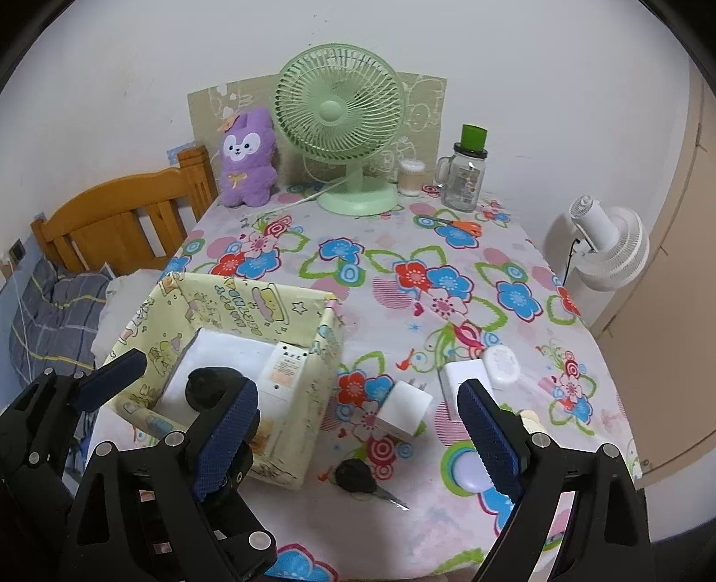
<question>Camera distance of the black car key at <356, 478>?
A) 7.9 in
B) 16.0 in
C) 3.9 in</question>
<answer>A</answer>
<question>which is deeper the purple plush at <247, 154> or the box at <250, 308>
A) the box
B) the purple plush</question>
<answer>B</answer>
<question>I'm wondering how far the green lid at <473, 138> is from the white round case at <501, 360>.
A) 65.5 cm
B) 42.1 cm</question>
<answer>B</answer>
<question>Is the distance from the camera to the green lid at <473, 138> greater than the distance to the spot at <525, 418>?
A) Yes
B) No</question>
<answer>A</answer>
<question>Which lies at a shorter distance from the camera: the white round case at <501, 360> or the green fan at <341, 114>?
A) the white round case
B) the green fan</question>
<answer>A</answer>
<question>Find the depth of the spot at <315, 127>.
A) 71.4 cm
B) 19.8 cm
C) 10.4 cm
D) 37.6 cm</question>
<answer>D</answer>
